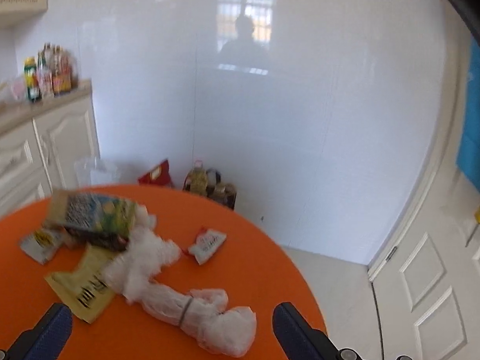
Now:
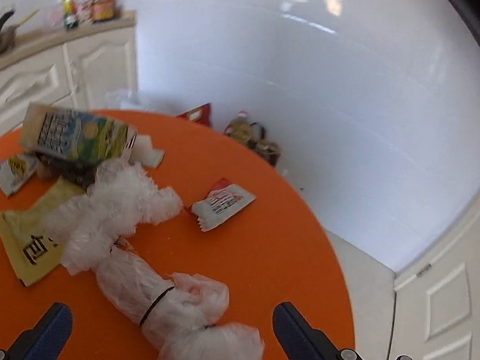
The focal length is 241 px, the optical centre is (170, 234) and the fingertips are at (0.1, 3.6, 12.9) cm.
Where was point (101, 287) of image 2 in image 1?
[148, 308]
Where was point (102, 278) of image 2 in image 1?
[148, 302]
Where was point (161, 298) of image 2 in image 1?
[189, 304]
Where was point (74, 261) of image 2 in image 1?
[131, 294]
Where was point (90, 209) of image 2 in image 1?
[132, 261]
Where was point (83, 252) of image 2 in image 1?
[134, 288]
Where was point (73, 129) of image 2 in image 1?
[95, 208]
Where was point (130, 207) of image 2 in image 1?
[154, 256]
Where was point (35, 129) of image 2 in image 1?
[62, 209]
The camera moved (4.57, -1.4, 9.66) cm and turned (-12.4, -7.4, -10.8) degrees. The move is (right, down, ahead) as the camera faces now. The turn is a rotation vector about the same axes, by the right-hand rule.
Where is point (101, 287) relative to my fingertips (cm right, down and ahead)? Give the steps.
In image 1: (148, 308)
Lens distortion: small
Corrected for the turn = (148, 308) rotated by (12.4, 7.4, 10.8) degrees = (171, 251)
Disparity in x = 171 - 101 = 70 px
Pixels from centre = 171 - 170 = 1 px
Depth = (focal length * move right - pixels from centre * move ahead) / disparity = (241 * 4.57 - 1 * 9.66) / 70 = (1101.37 - 9.66) / 70 = 1091.71 / 70 = 15.6 cm
Right of the camera ≈ -4.6 cm
Down from the camera ≈ 3.6 cm
From the fingertips = (right, down, depth) - fingertips = (-4.6, 3.6, 15.6) - (0.1, 3.6, 12.9) = (-4.7, 0.0, 2.7) cm
Would closing now pinch that exact spot? no
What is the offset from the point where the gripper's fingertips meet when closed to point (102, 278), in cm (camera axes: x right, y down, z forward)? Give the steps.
In image 1: (148, 302)
Lens distortion: small
Corrected for the turn = (148, 302) rotated by (12.4, 7.4, 10.8) degrees = (172, 246)
Disparity in x = 172 - 102 = 70 px
Pixels from centre = 172 - 170 = 2 px
Depth = (focal length * move right - pixels from centre * move ahead) / disparity = (241 * 4.57 - 2 * 9.66) / 70 = (1101.37 - 19.32) / 70 = 1082.05 / 70 = 15.5 cm
Right of the camera ≈ -4.5 cm
Down from the camera ≈ 2.9 cm
From the fingertips = (right, down, depth) - fingertips = (-4.5, 2.9, 15.5) - (0.1, 3.6, 12.9) = (-4.6, -0.7, 2.6) cm
Would closing now pinch that exact spot? no
